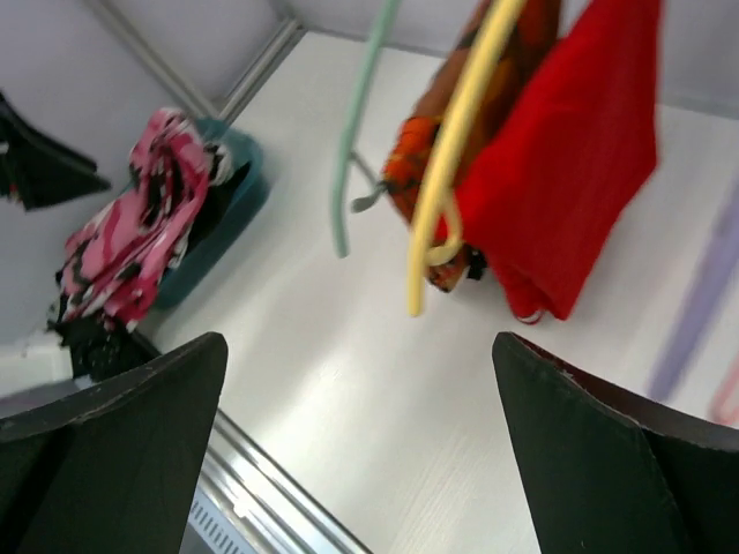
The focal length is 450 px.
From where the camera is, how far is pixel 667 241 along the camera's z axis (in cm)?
54.9

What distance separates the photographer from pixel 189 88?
0.868 metres

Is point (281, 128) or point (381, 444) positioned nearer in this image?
point (381, 444)

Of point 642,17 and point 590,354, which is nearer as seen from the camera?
point 642,17

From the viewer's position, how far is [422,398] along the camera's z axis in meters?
0.574

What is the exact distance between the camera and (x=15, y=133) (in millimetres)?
446

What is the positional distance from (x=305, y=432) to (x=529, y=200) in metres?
0.445

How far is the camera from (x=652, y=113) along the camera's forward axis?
0.423 meters

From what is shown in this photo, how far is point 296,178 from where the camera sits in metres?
0.812

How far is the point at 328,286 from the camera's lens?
693mm

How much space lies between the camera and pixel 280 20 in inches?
39.74

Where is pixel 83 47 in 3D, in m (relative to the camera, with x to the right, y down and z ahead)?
(-0.473, -0.386, 0.740)

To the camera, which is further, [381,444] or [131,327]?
[131,327]

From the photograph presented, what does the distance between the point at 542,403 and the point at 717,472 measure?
5.5cm

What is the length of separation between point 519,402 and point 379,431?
1.563 feet

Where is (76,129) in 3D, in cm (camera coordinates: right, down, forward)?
(-51.5, -26.6, 78.8)

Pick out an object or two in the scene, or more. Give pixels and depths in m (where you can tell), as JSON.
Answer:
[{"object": "tabletop", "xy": [381, 473], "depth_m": 0.553}, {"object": "yellow hanger", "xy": [457, 150]}, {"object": "trousers", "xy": [139, 236], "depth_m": 0.677}, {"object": "red garment", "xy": [566, 174], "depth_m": 0.335}, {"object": "orange garment", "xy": [417, 174], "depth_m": 0.351}, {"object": "green hanger", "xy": [349, 129]}]

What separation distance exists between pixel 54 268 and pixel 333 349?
611 mm
